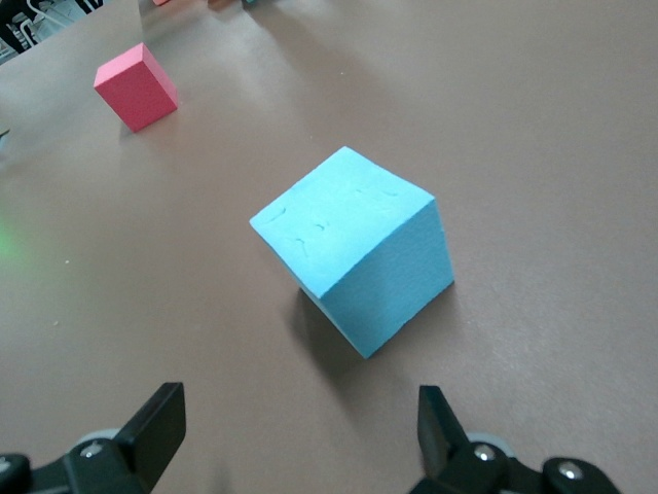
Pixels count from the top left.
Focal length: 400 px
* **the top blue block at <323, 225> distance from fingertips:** 69 mm
